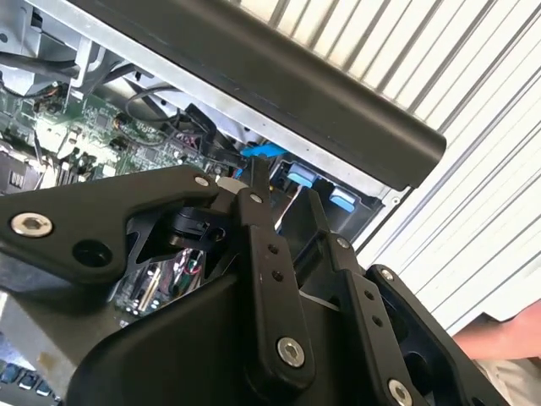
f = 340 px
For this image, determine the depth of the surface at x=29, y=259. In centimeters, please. 6.1 centimeters
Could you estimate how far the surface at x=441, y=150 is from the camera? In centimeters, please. 18.6 centimeters
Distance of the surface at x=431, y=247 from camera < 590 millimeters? yep
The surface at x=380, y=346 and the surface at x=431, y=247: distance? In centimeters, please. 36.5 centimeters
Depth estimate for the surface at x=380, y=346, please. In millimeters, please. 77 millimeters
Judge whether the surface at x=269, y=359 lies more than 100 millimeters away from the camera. nope
